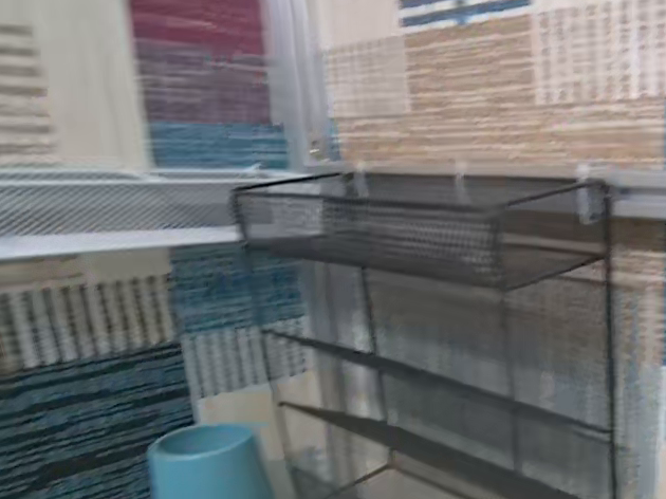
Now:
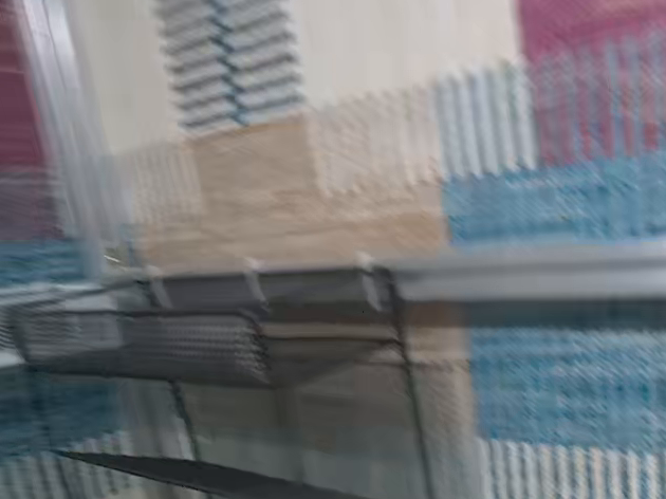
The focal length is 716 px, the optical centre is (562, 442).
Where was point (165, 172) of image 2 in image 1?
[376, 68]
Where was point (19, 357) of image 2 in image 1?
[237, 235]
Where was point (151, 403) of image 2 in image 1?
[333, 294]
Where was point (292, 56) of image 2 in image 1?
out of view
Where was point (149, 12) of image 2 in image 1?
out of view
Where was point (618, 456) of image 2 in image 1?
out of view
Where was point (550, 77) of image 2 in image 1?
out of view
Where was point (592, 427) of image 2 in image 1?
out of view
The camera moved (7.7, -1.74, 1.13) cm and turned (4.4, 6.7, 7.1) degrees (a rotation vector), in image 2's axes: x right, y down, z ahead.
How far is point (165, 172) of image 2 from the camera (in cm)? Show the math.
In image 1: (376, 68)
Lens distortion: small, but non-square pixels can throw off triangulation
Estimated depth ≈ 67.0 cm
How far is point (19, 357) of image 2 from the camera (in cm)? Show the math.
In image 1: (237, 235)
Lens distortion: small, but non-square pixels can throw off triangulation
Estimated depth ≈ 59.2 cm
